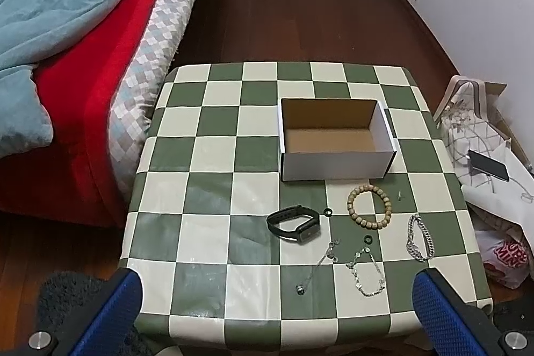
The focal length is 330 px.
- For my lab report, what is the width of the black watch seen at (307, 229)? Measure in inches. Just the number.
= 2.9
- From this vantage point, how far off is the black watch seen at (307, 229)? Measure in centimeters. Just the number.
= 46.3
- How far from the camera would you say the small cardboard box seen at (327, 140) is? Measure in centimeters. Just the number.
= 58.7
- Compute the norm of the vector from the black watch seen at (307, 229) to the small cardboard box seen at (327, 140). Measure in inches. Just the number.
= 7.6
